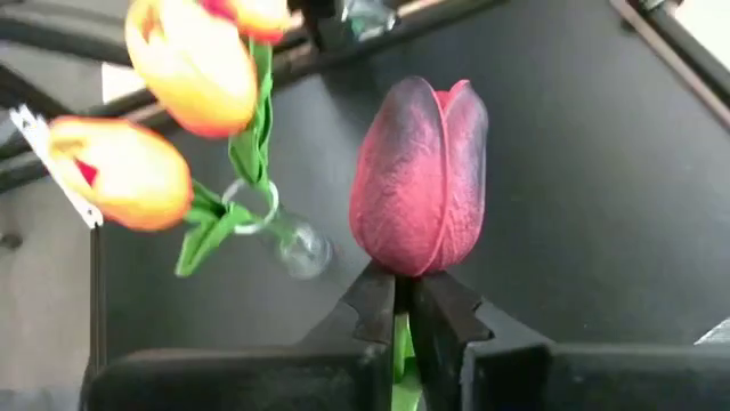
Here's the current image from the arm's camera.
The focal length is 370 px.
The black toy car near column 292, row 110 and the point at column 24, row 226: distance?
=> I can't see the black toy car here.
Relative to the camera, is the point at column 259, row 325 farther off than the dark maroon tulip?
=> Yep
